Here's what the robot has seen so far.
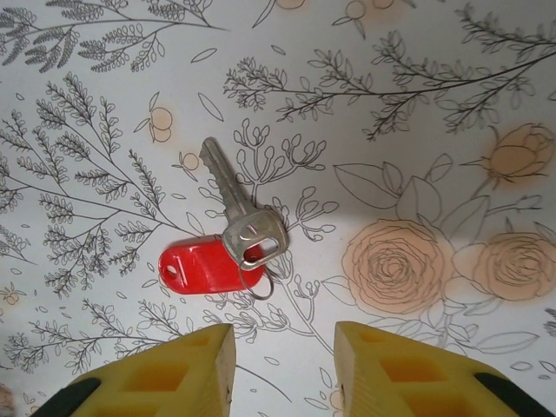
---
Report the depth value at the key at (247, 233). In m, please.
0.137
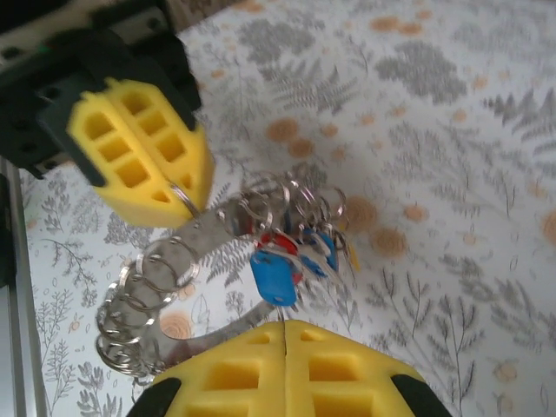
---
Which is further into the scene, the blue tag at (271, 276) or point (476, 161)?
point (476, 161)
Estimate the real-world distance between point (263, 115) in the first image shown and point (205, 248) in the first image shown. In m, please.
0.059
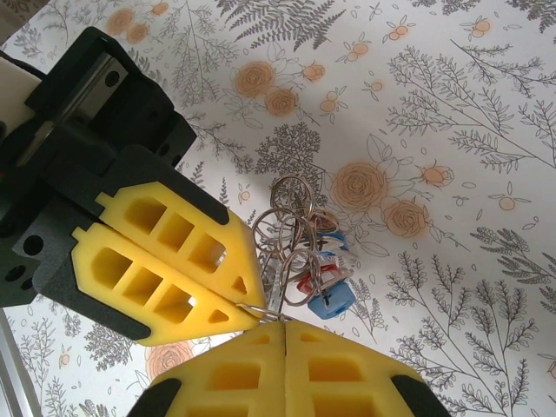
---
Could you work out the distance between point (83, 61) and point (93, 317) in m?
0.082
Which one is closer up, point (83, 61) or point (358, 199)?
point (83, 61)
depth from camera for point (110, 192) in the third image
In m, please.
0.103
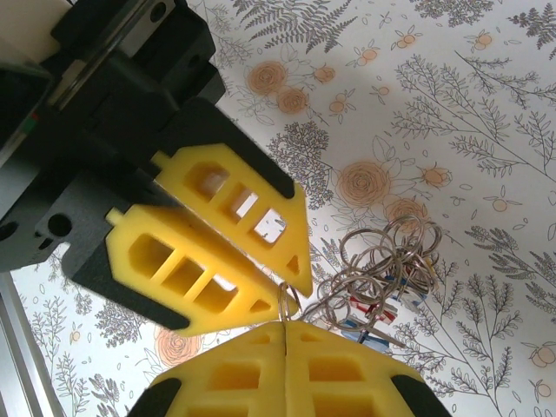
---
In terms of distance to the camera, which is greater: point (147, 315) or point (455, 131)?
point (455, 131)
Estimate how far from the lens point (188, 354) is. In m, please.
0.264
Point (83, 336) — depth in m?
0.293
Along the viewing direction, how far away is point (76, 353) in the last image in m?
0.289
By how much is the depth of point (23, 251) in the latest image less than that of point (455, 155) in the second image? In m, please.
0.230
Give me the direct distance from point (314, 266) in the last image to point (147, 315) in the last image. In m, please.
0.176
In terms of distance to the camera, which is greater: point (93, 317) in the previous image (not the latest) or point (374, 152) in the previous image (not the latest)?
point (374, 152) in the previous image (not the latest)
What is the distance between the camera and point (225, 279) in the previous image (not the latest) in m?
0.112
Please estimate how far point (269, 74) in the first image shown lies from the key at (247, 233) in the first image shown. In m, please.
0.061
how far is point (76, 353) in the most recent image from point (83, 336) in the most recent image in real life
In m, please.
0.015
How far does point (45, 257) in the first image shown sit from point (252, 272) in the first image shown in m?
0.107
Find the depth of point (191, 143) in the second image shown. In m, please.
0.143
